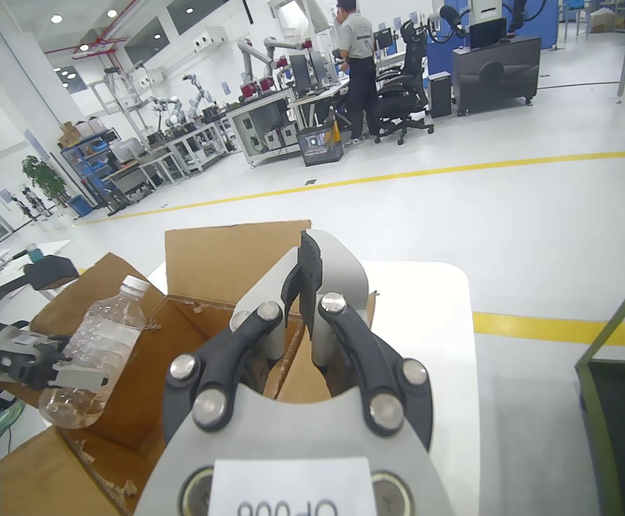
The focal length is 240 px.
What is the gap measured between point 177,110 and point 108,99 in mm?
2018

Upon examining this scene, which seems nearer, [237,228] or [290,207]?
[237,228]

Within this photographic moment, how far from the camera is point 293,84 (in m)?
2.804

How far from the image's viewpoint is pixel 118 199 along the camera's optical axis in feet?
14.506

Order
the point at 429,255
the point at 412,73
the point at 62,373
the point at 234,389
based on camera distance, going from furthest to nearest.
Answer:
the point at 412,73 → the point at 429,255 → the point at 62,373 → the point at 234,389

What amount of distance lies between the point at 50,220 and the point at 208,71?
15.216ft

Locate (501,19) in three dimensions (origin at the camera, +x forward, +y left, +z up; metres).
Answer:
(2.068, -2.048, 2.378)

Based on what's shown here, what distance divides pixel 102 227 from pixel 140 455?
483.1 centimetres

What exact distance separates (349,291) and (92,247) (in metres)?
4.477

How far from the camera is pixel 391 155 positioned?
240.8cm

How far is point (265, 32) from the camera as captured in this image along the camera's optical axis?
14.923ft

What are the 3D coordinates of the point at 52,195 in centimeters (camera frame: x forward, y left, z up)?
(428.1, 494.4, 107.1)

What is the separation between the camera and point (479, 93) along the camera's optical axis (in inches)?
93.88

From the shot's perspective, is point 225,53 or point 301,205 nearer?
point 301,205

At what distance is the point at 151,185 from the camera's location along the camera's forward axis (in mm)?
4784

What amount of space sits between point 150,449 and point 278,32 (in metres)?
6.303

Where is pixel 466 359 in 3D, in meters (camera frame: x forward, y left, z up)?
(0.325, -0.236, -0.160)

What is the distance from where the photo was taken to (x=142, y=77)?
16.858 feet

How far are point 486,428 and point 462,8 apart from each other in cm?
385.7

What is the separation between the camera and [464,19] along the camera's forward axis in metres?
2.321

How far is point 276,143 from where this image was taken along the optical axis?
133.06 inches

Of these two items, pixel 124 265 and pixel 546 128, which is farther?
pixel 546 128

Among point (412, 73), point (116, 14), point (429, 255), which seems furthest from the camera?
point (116, 14)
